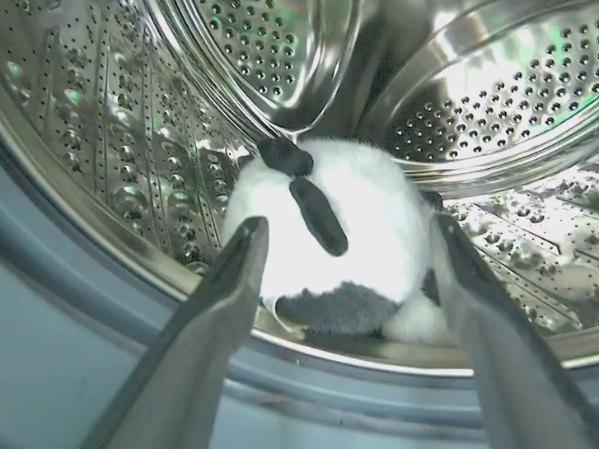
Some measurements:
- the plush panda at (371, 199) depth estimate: 9.7 in
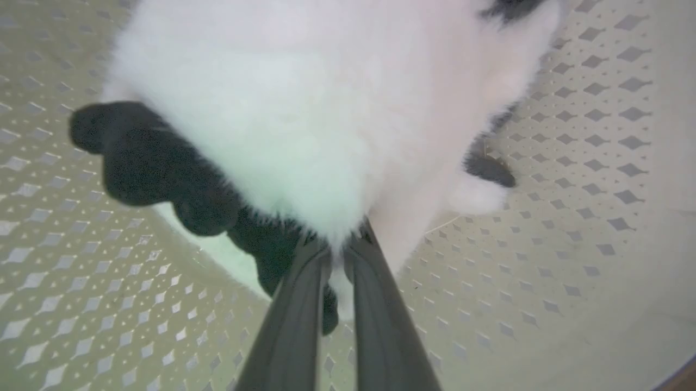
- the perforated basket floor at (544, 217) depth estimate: 6.2 in
